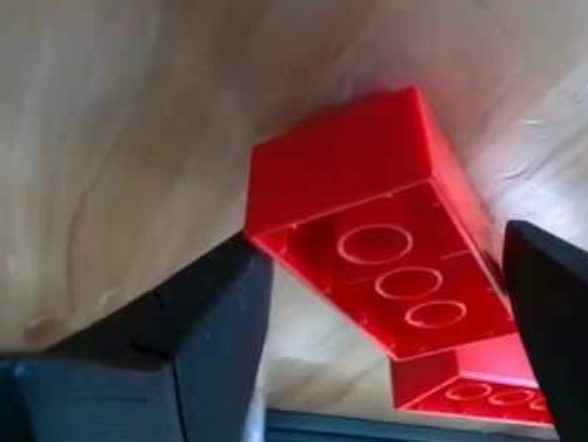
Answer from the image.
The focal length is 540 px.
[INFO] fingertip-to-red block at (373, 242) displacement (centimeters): left 1, up 1, back 1
